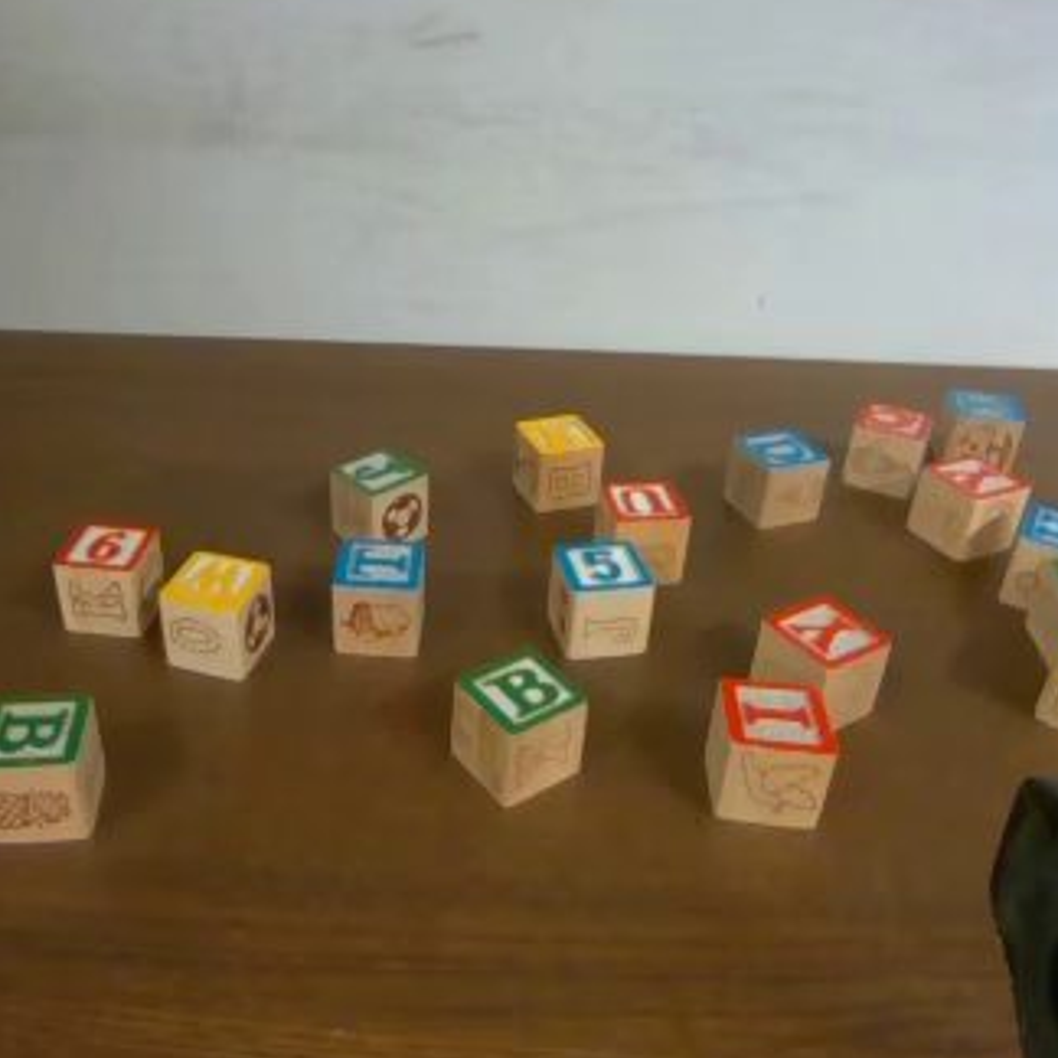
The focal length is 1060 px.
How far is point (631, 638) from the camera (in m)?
0.381
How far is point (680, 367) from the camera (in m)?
0.606
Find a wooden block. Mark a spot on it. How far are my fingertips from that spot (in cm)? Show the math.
Where the fingertips would meet: pixel (398, 864), depth ≈ 9.5 cm
Wooden block: pixel (769, 736), depth ≈ 30.6 cm
Ahead = object depth - fingertip depth = 30.6 - 9.5 = 21.1 cm
Right of the fingertips ≈ 10.5 cm
Down from the fingertips ≈ 3.8 cm
Straight-line distance = √(ahead² + right² + down²) = √(21.1² + 10.5² + 3.8²) = 23.9 cm
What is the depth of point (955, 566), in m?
0.434
